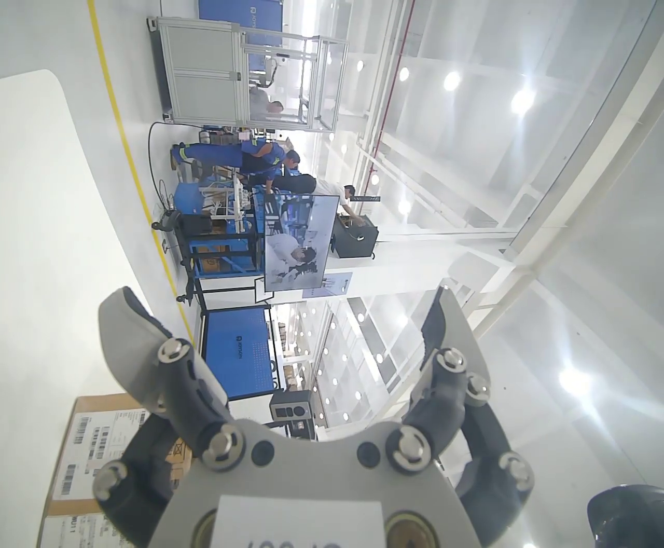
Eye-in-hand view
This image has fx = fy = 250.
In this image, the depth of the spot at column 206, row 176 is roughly 394 centimeters.
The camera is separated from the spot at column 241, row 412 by 314 centimeters.
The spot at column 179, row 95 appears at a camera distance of 258 centimeters.
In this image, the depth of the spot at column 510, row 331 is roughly 656 centimeters.
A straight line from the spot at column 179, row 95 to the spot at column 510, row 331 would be 857 centimeters long.
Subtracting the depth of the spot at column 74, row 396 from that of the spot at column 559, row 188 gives 432 centimeters.
